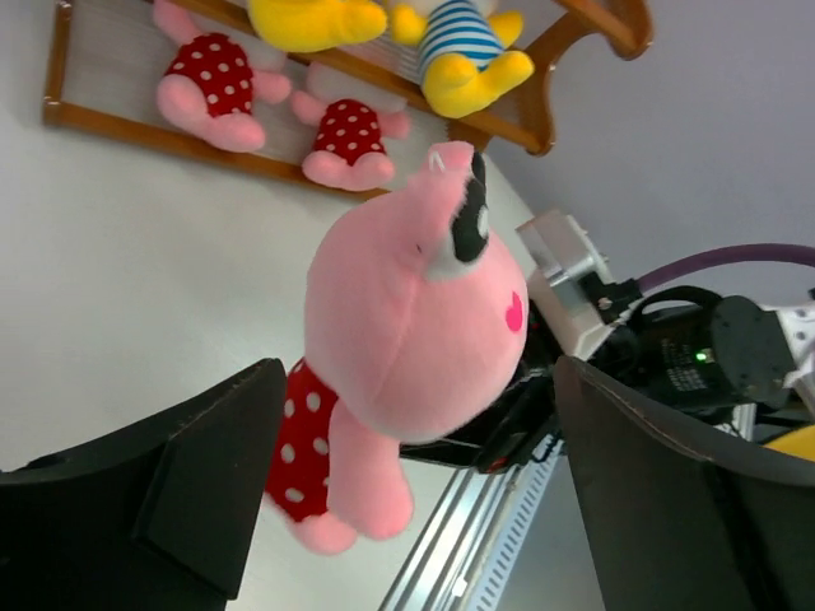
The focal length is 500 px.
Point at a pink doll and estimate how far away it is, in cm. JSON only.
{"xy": [417, 292], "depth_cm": 16.4}
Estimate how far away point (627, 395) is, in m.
0.109
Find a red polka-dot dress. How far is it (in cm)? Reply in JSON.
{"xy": [213, 63], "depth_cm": 44.7}
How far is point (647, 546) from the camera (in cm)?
8.8
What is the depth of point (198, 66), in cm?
43.8
